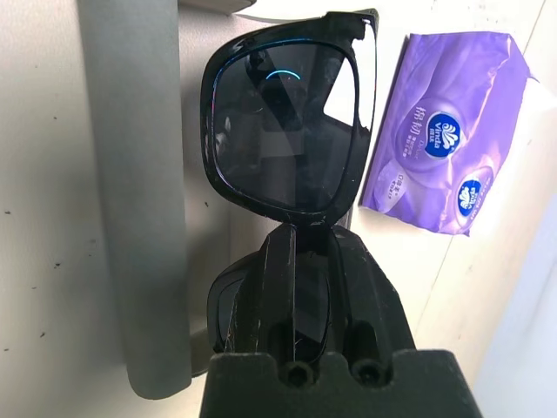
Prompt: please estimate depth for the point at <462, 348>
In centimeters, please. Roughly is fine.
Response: Maybe 67 centimeters.

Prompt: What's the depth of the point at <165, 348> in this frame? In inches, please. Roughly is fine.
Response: 5 inches.

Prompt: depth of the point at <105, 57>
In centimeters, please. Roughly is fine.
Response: It's roughly 10 centimeters from the lens.

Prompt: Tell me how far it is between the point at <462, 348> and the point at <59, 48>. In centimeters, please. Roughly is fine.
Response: roughly 78 centimeters

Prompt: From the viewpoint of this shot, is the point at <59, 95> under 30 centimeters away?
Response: Yes.

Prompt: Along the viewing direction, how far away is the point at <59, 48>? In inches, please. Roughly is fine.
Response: That's 4 inches.

